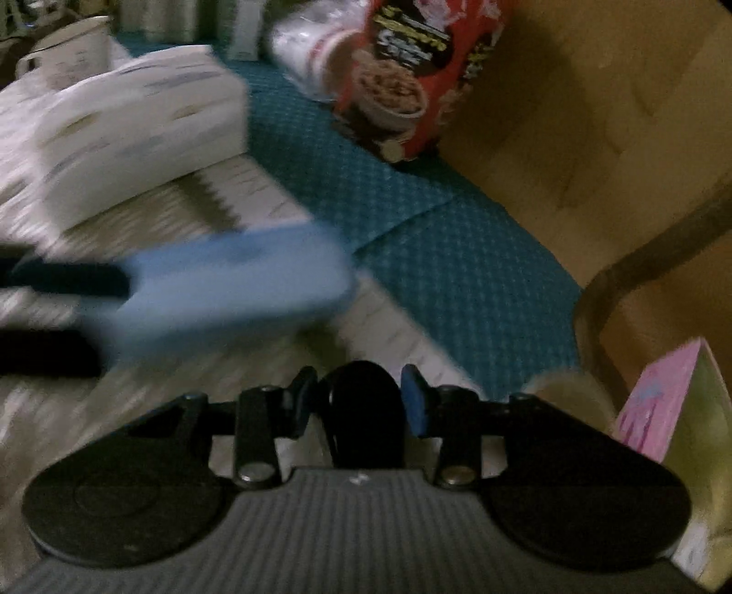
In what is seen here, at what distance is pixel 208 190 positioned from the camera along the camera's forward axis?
201 mm

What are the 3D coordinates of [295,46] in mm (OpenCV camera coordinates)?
(-61, -244, 268)

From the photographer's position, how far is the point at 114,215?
0.173 m

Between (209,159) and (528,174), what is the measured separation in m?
0.283

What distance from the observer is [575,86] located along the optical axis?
0.206 m

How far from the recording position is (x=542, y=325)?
0.742 ft

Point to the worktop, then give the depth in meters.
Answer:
(412, 206), 0.246 meters

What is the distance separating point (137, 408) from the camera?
0.127 m

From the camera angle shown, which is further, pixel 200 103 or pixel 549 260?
pixel 549 260

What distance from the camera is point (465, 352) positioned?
0.192 meters

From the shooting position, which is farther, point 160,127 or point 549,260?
point 549,260

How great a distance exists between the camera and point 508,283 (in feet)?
0.776

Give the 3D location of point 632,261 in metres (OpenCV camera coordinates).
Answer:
(0.264, -0.031, 0.248)

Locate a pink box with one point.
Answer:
(654, 407)

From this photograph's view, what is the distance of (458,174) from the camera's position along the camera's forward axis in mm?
301

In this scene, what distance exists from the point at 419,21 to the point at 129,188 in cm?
22.1

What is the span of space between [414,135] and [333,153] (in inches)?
2.58

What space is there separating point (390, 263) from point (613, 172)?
0.227 m

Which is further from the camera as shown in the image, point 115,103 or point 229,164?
point 229,164
